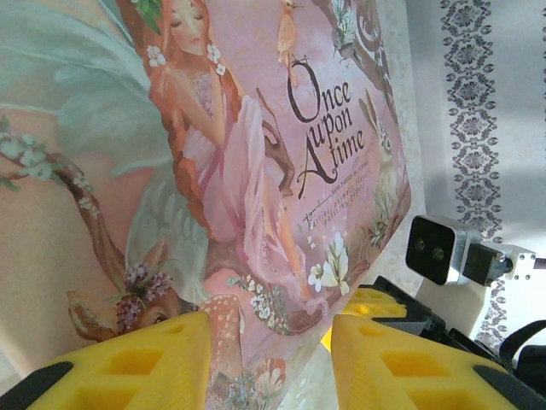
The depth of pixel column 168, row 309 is 3.7 inches.
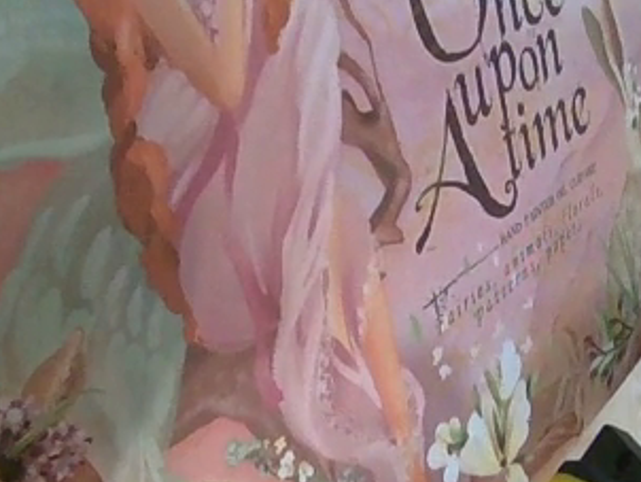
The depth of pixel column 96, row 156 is 3.8 inches.
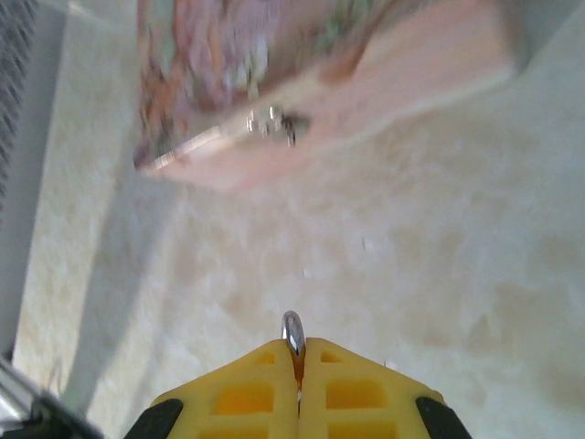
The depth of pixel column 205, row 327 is 12.4 inches.
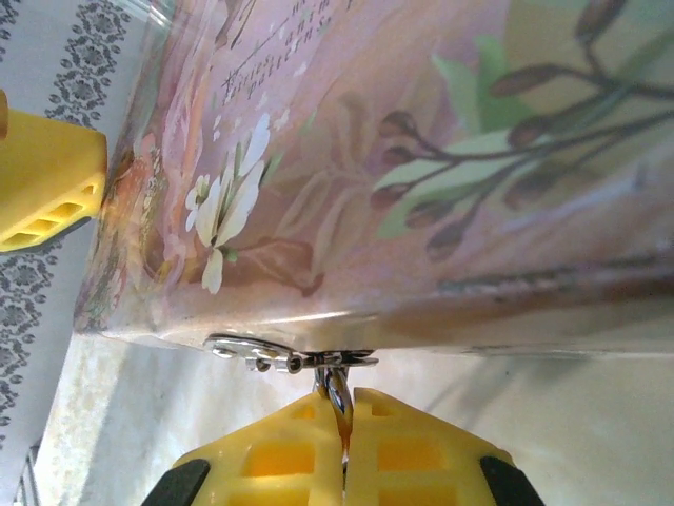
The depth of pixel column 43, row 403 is 24.3 inches.
